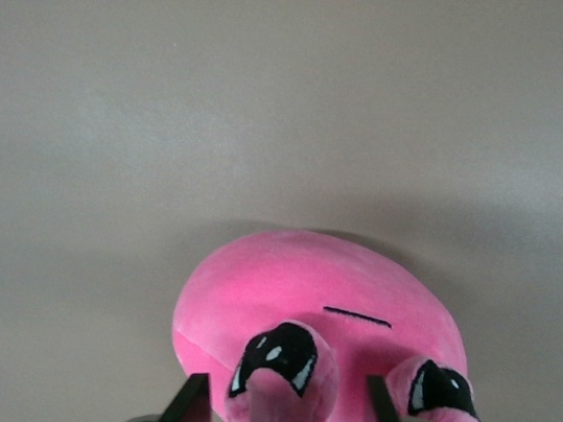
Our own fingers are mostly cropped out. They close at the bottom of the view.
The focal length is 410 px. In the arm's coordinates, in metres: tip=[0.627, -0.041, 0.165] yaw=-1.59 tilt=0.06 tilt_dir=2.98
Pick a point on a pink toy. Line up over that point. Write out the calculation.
Pink toy: at (288, 315)
Going straight down, the gripper lands at: (286, 408)
Error right in the picture ≈ -0.001 m
Error up in the picture ≈ 0.029 m
Picture right, in the arm's axes = (cos(yaw), sin(yaw)) = (cos(-1.59), sin(-1.59)) = (-0.019, -1.000)
Picture up, in the arm's axes = (-sin(yaw), cos(yaw)) = (1.000, -0.019)
Move = error right × picture right + error up × picture up = -0.001 × (-0.019, -1.000) + 0.029 × (1.000, -0.019) = (0.029, 0.000) m
Goal = tip + move = (0.627, -0.041) + (0.029, 0.000) = (0.656, -0.041) m
Length of the move = √(0.029² + 0.000²) = 0.029 m
Lined up before the move (within 0.02 m)? 0.029 ≥ 0.02, so no
